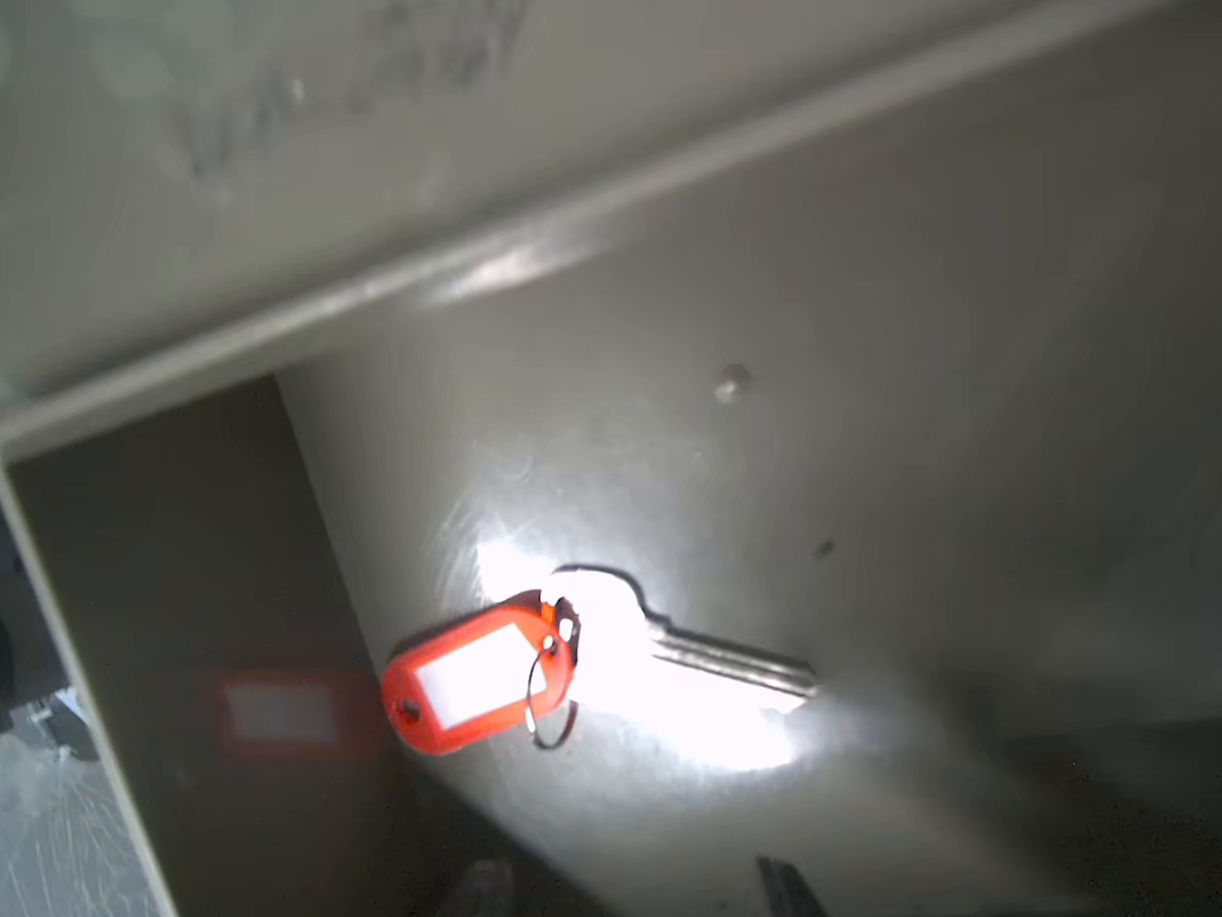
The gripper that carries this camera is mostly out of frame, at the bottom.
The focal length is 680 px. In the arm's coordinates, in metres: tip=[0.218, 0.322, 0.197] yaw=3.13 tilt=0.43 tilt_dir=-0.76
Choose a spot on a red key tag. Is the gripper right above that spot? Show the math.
Red key tag: at (468, 684)
Spot straight below the gripper: (678, 762)
Offset right in the image ~ -0.043 m
Offset up in the image ~ 0.010 m
Image right, in the arm's axes = (cos(yaw), sin(yaw)) = (cos(3.13), sin(3.13)) = (-1.000, 0.012)
Image up, in the arm's axes = (-sin(yaw), cos(yaw)) = (-0.012, -1.000)
Move = offset right * image right + offset up * image up = -0.043 * (-1.000, 0.012) + 0.010 * (-0.012, -1.000) = (0.043, -0.011) m
New position = tip + move = (0.218, 0.322) + (0.043, -0.011) = (0.261, 0.311) m
Distance to move = sqrt(0.043**2 + (-0.011)**2) = 0.044 m
Lined up (within 0.02 m)? 0.044 >= 0.02, so no
